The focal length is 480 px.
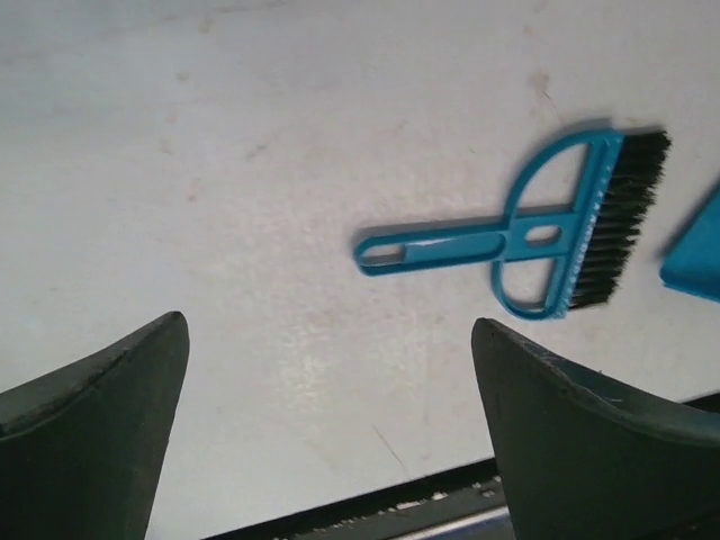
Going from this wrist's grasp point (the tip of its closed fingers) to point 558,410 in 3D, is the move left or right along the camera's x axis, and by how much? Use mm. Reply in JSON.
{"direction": "right", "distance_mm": 47}

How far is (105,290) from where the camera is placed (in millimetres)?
206

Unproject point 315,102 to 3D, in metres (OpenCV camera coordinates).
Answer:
(-0.018, -0.065, 0.188)

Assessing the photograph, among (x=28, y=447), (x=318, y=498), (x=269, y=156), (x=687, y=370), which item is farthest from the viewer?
(x=687, y=370)

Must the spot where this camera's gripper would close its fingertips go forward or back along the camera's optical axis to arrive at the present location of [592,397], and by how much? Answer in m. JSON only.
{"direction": "back", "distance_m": 0.062}

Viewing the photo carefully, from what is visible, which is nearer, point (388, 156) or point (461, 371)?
point (388, 156)

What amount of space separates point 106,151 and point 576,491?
0.594 ft

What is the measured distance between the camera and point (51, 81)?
0.521ft

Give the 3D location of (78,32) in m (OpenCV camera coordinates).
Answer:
(-0.093, -0.078, 0.154)

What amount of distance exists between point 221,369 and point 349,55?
0.163 meters

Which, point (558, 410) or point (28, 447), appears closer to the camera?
point (28, 447)

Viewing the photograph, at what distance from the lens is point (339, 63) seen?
183mm

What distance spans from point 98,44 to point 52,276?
0.318 ft

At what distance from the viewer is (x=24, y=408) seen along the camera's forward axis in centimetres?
7.5

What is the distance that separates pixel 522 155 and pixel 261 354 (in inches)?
6.34

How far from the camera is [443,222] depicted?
235 millimetres

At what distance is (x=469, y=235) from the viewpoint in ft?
0.788

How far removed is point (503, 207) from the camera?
24.1cm

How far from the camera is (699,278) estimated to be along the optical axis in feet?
1.020

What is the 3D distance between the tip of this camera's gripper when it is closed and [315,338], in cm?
10.7

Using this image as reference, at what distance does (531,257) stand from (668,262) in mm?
98

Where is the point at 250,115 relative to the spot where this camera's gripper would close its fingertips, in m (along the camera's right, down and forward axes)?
(-0.033, -0.078, 0.035)

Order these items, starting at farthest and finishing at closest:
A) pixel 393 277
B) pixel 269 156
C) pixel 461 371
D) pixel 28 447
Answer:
pixel 461 371
pixel 393 277
pixel 269 156
pixel 28 447

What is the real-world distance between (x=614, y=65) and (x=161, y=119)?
0.192 m

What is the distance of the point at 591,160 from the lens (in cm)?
23.8

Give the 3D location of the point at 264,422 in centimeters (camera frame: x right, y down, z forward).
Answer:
(-5.6, 8.9, 27.8)

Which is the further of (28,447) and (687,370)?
(687,370)
